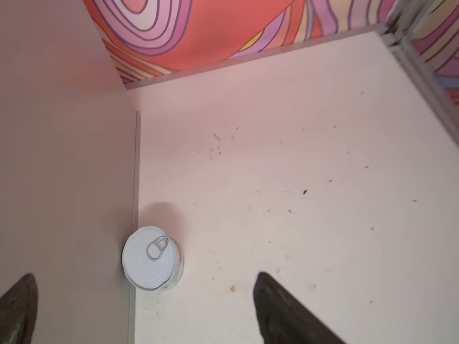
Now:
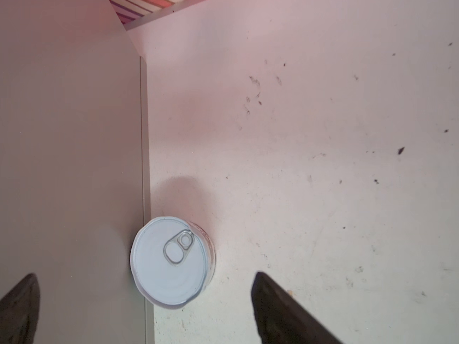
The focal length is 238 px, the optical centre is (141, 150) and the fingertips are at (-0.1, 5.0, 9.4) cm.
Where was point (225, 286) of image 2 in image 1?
[189, 283]
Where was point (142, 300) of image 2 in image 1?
[127, 288]
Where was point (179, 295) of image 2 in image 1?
[155, 281]
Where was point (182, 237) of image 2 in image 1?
[160, 241]
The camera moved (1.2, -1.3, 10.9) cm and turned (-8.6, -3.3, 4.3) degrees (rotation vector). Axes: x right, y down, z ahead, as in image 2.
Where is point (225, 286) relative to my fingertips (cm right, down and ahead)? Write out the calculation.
Match in image 1: (189, 283)
Lens distortion: small
Corrected for the turn = (189, 283) rotated by (8.6, 3.3, -4.3) degrees = (208, 237)
Parallax in y = 237 - 286 = -49 px
Pixels from centre = 237 - 150 = 87 px
Depth = (focal length · move down - pixels from centre · move ahead) / parallax = (238 · (-1.3) - 87 · 10.9) / (-49) = (-309.4 - 948.3) / (-49) = -1257.7 / (-49) = 25.7 cm
Right of the camera ≈ 9.1 cm
Down from the camera ≈ 13.8 cm
Offset = (right, down, depth) - fingertips = (9.1, 13.8, 25.7) - (-0.1, 5.0, 9.4) = (9.2, 8.8, 16.3) cm
Between the fingers? no
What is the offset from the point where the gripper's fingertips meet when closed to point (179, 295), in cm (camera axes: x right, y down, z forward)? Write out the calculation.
Match in image 1: (155, 281)
Lens distortion: small
Corrected for the turn = (155, 281) rotated by (8.6, 3.3, -4.3) degrees = (175, 237)
Parallax in y = 237 - 295 = -58 px
Pixels from centre = 237 - 150 = 87 px
Depth = (focal length · move down - pixels from centre · move ahead) / parallax = (238 · (-1.3) - 87 · 10.9) / (-58) = (-309.4 - 948.3) / (-58) = -1257.7 / (-58) = 21.7 cm
Right of the camera ≈ 3.5 cm
Down from the camera ≈ 12.4 cm
Offset = (right, down, depth) - fingertips = (3.5, 12.4, 21.7) - (-0.1, 5.0, 9.4) = (3.6, 7.4, 12.3) cm
Between the fingers? no
